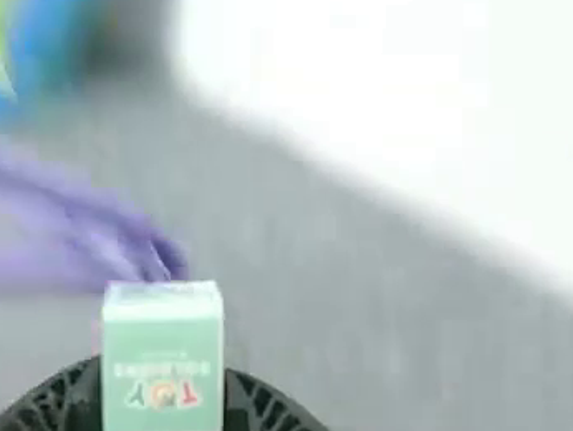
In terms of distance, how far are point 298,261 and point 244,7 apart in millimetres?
199

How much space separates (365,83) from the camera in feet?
1.727

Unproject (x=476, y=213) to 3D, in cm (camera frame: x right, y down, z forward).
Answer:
(12.7, -0.1, 52.0)

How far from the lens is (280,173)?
0.555 meters

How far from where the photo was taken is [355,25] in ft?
1.681

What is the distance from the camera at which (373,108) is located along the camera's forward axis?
20.92 inches

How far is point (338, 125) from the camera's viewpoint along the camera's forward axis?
0.551 metres

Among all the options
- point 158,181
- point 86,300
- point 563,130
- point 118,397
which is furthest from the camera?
point 158,181

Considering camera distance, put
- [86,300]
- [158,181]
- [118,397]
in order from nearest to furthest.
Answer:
[118,397]
[86,300]
[158,181]

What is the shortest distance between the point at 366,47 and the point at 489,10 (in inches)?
3.30

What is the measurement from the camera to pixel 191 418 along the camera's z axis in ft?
0.368

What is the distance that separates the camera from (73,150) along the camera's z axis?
0.532 metres

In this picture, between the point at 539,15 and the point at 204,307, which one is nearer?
the point at 204,307

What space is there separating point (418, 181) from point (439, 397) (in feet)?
0.565

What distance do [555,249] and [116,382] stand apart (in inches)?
17.20

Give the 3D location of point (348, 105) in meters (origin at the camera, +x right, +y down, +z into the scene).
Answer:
(0.044, -0.078, 0.540)

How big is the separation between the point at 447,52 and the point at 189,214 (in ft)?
0.639

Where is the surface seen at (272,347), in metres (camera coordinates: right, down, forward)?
(-0.008, 0.074, 0.419)

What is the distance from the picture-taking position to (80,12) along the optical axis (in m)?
0.522

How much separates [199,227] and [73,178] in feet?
0.323

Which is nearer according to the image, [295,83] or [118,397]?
[118,397]

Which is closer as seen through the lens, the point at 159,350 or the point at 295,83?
the point at 159,350

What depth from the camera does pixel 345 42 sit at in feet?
1.711
